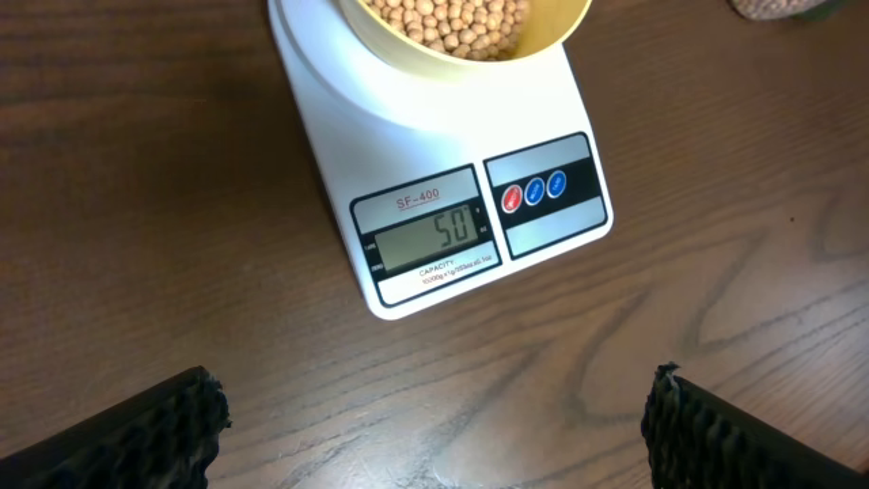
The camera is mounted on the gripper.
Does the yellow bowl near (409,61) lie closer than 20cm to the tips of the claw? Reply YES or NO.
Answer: YES.
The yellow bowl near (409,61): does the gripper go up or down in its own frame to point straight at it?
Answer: up
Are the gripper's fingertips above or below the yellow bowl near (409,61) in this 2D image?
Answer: Below.
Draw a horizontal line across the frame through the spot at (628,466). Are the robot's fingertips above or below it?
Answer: Above.
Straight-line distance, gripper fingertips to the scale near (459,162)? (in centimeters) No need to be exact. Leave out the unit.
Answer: 15
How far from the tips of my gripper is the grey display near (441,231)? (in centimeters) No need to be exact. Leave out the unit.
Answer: 13
